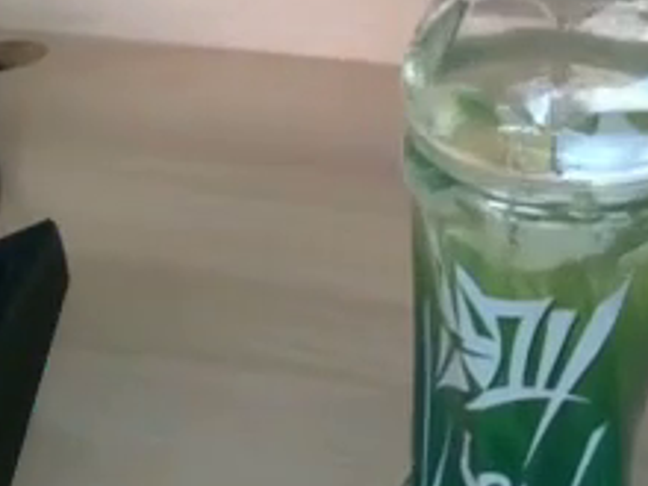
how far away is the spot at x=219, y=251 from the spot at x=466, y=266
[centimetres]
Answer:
25 cm
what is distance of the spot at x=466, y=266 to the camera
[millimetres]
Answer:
186 mm
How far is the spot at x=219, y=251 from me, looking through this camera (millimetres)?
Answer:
423 mm
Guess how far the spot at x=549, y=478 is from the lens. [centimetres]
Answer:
21 cm
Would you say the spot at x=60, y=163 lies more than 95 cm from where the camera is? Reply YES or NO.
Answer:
NO
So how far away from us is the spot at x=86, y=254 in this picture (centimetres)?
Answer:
43 cm
